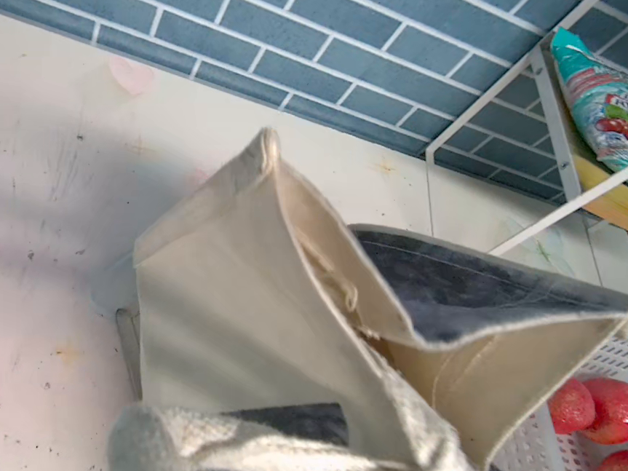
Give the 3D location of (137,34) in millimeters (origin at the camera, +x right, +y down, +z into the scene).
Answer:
(-205, -217, 549)

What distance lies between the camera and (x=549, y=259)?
793 mm

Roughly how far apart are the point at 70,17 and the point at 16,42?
78 millimetres

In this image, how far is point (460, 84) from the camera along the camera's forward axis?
2.267 ft

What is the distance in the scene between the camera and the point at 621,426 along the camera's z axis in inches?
22.84

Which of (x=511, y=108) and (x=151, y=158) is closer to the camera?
(x=151, y=158)

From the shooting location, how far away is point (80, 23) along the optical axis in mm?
523

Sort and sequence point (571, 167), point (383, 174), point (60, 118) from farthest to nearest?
point (383, 174) → point (571, 167) → point (60, 118)

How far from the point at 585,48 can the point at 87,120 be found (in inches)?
20.57

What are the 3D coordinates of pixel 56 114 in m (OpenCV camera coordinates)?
(-0.255, -0.115, 0.446)

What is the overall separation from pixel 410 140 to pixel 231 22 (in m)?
0.31

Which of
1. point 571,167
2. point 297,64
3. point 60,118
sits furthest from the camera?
point 297,64

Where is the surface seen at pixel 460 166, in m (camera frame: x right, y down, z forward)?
(0.193, -0.088, 0.810)

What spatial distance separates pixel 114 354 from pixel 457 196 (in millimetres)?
527

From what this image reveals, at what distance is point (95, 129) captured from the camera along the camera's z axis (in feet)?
1.52

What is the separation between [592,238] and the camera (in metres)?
0.88

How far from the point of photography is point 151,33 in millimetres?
553

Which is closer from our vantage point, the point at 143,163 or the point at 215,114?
the point at 143,163

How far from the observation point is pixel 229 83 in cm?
62.5

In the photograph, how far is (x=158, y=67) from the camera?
573 mm

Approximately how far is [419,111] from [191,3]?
1.074 feet

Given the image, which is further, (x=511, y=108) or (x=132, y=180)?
(x=511, y=108)

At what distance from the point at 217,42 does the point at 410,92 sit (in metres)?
0.25
